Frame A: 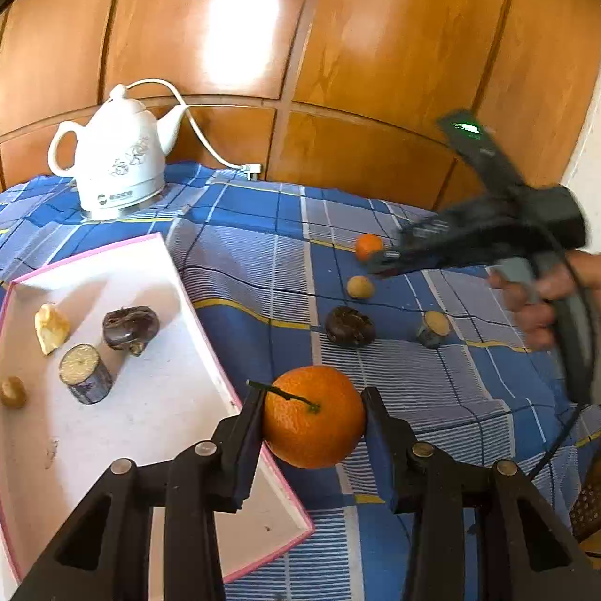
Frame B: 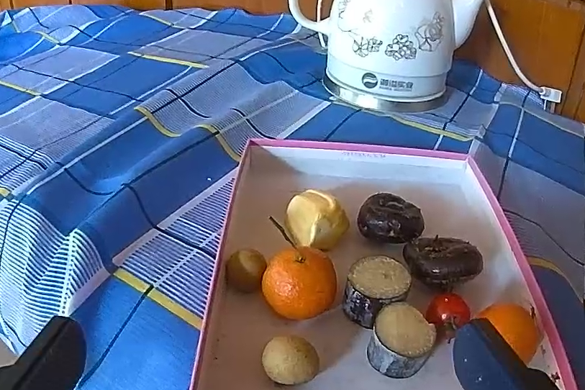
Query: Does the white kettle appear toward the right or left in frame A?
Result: Left.
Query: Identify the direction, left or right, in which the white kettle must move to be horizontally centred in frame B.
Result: Left.
